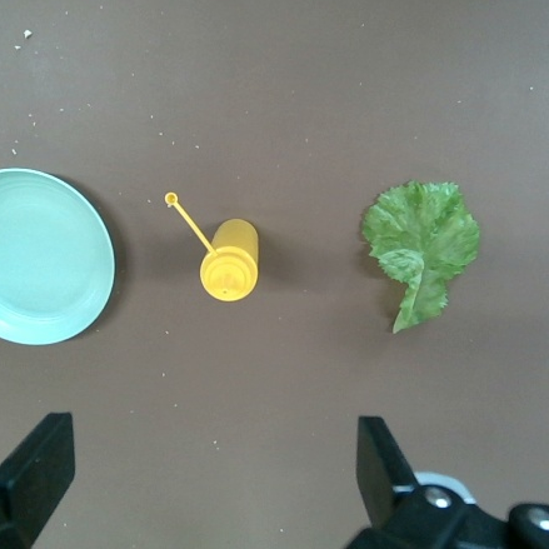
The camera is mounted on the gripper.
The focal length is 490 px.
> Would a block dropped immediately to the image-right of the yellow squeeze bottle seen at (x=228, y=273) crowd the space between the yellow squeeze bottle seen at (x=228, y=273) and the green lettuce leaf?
Yes
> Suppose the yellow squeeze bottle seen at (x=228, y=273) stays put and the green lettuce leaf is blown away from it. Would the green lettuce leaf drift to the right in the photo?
Yes
